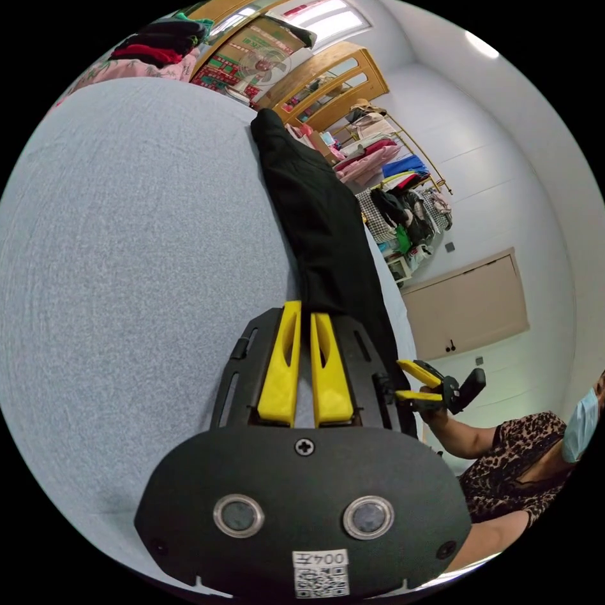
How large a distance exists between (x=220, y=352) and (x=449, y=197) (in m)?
3.05

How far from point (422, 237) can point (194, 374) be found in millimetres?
2347

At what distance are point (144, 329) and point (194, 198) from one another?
0.383 ft

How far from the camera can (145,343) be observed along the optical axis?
77 millimetres

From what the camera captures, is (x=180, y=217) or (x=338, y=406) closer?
(x=338, y=406)

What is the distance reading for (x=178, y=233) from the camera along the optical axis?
109mm

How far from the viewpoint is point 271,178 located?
20.9cm

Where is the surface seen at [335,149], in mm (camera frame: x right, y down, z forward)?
(427, -2019, 1828)

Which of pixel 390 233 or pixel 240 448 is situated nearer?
pixel 240 448

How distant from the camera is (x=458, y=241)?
1.86 meters

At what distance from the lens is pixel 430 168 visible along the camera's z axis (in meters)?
1.66

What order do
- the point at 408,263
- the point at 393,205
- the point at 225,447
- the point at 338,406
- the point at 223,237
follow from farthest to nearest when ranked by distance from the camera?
the point at 408,263 > the point at 393,205 > the point at 223,237 > the point at 338,406 > the point at 225,447

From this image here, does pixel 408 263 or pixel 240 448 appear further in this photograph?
pixel 408 263

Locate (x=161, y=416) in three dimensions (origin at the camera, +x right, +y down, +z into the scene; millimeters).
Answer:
(-80, 64, 70)

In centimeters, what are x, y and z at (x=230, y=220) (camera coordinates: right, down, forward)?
(-6.7, -7.7, 15.0)

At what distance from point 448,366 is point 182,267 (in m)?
3.47

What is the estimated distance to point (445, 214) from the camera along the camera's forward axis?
154.6 centimetres

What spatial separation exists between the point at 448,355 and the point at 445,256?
1.52m

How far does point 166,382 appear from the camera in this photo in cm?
7.9

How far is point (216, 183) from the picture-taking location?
0.481 feet

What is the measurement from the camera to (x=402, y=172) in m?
1.63

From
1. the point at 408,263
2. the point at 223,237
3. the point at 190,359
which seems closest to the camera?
the point at 190,359

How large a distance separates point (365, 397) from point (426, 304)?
2918 millimetres
